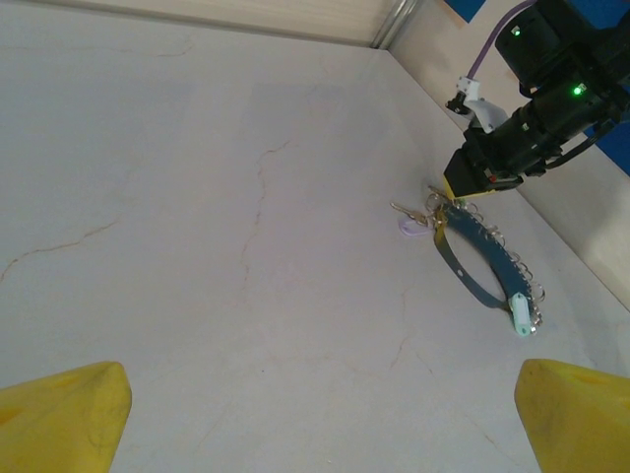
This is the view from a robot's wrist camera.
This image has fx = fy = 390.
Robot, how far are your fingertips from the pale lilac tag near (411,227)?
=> 0.393 m in a straight line.
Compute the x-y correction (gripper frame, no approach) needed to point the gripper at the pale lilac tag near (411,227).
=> Move 0.112 m to the right and 0.121 m down.
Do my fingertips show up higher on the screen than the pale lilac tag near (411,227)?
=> No.
